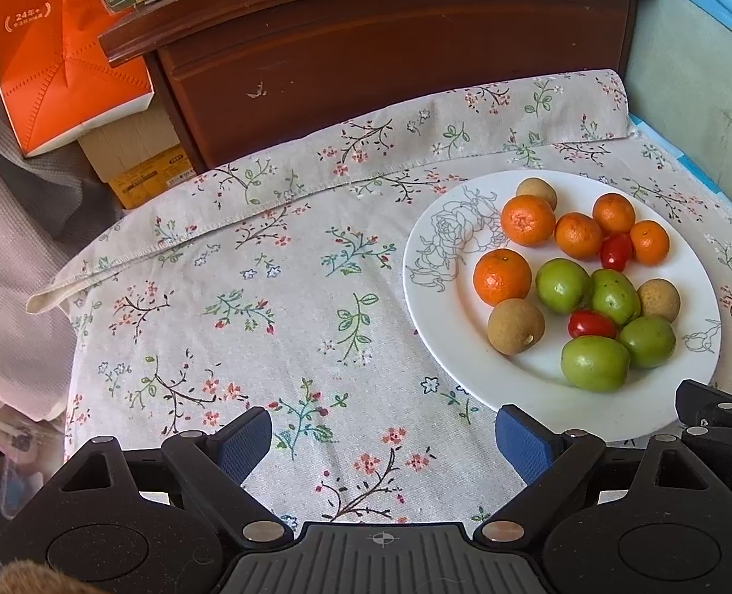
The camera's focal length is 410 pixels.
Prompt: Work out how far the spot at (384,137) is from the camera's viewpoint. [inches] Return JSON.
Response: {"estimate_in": 11.8}

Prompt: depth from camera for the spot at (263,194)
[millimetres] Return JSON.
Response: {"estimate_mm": 300}

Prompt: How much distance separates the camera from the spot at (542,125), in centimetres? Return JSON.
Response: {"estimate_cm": 31.7}

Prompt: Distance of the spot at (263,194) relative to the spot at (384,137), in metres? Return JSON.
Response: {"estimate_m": 0.103}

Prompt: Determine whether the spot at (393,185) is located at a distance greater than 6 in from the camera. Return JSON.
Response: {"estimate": true}

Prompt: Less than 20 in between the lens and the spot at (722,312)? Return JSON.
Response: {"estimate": true}

